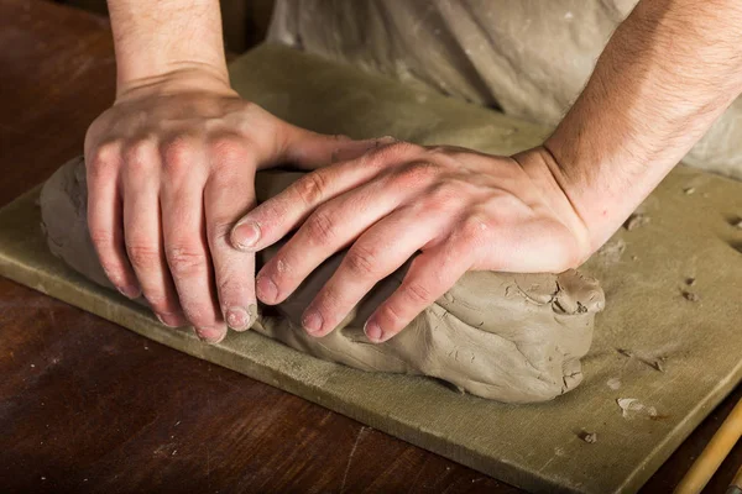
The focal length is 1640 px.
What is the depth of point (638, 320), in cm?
92.7
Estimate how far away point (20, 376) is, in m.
0.90
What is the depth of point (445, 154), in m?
0.88
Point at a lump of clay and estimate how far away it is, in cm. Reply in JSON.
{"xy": [442, 341], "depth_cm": 86.1}
